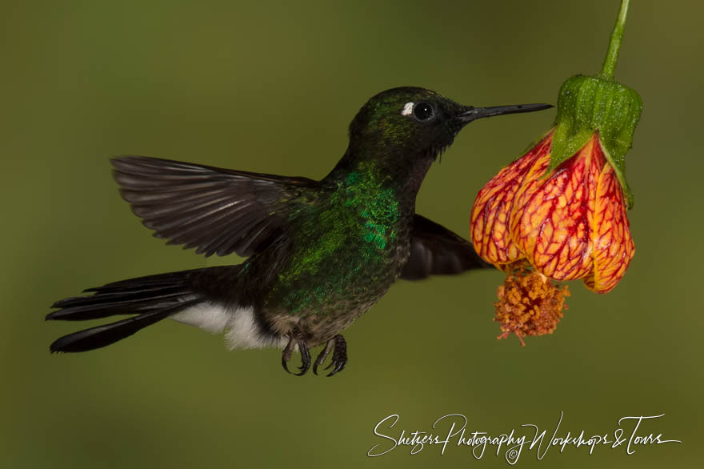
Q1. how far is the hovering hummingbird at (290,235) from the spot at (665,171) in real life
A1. About 6.1 inches apart.

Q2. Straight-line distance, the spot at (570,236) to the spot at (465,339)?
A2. I'd say 5.7 inches.

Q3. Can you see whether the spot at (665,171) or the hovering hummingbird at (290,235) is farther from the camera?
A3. It's the spot at (665,171).

